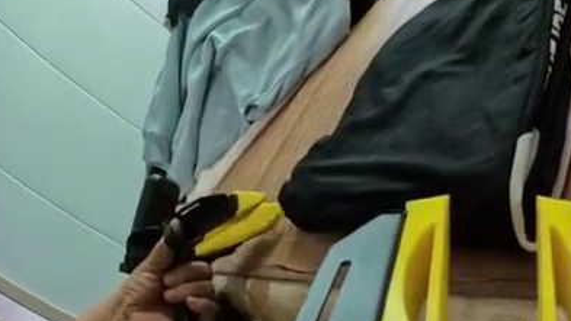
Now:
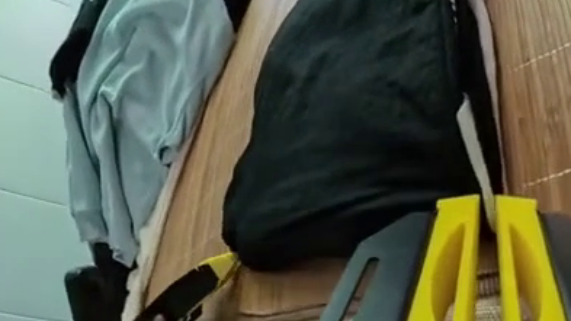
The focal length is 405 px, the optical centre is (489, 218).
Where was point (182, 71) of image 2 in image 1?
[292, 45]
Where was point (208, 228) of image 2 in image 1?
[270, 188]
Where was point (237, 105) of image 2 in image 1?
[335, 91]
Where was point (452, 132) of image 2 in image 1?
moved
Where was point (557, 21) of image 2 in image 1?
out of view
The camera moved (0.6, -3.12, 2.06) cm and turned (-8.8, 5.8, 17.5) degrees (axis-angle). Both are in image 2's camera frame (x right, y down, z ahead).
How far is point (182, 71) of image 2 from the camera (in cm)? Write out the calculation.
Match in image 1: (292, 45)
Lens distortion: too large to triangulate
Depth by eye ≈ 62.1 cm
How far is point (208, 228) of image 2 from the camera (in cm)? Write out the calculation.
Match in image 1: (270, 188)
Lens distortion: too large to triangulate
Depth by eye ≈ 46.9 cm
